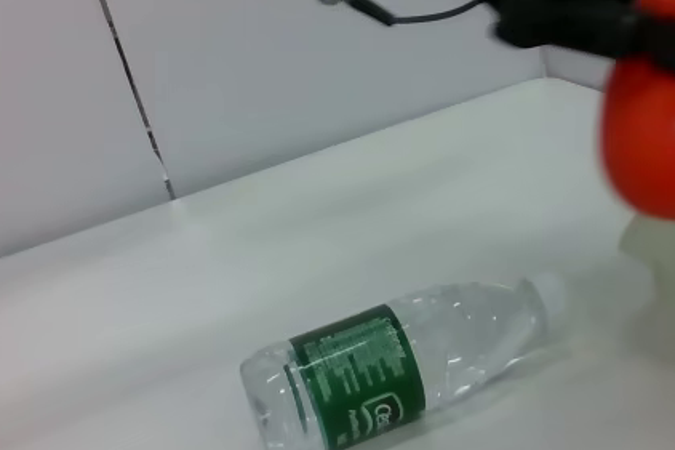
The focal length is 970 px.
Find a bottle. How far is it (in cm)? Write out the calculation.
Position in the image: (327, 389)
Edge pixels: (257, 416), (564, 302)
Apparent span = √((564 - 257)² + (416 - 302)²) = 327 px
Real span ≈ 17.4 cm
Depth = focal length · real span / apparent span = 970 · 17.4 / 327 = 51.6 cm
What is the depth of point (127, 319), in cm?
69.9
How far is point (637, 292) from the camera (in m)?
0.58
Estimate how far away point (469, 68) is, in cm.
99.4
